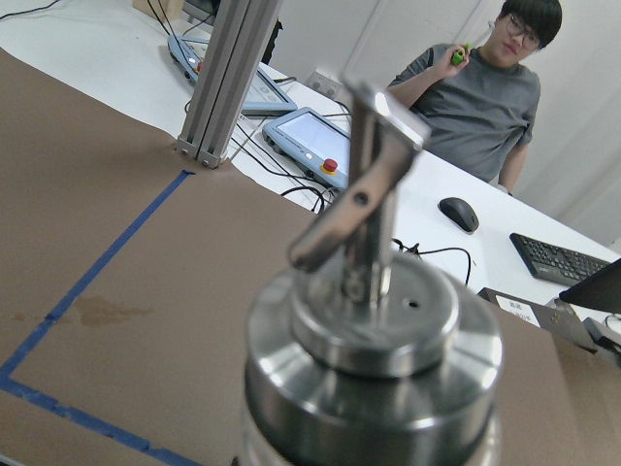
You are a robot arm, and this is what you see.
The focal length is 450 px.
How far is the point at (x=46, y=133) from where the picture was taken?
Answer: 56.0 centimetres
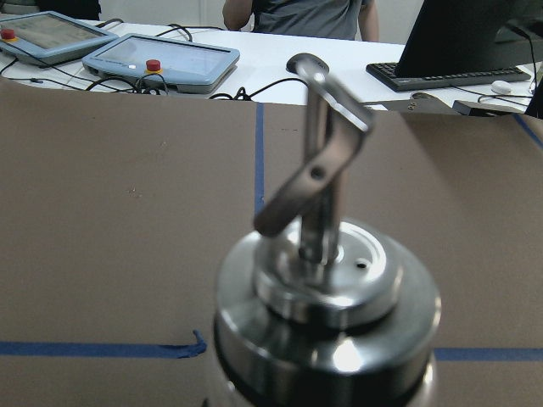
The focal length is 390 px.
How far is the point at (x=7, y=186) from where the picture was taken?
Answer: 38.8 centimetres
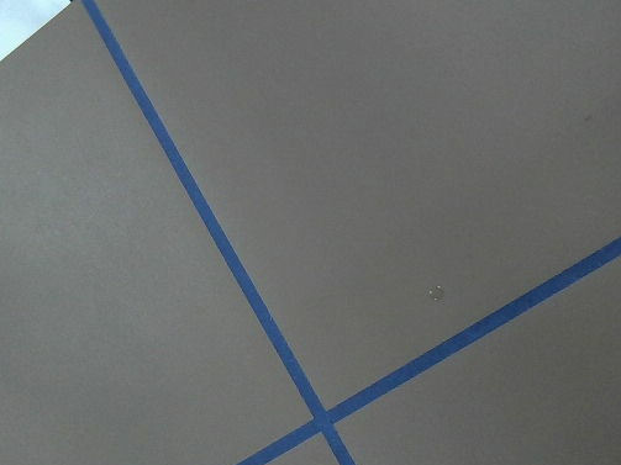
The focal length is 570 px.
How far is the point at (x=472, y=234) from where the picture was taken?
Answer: 38.4 centimetres
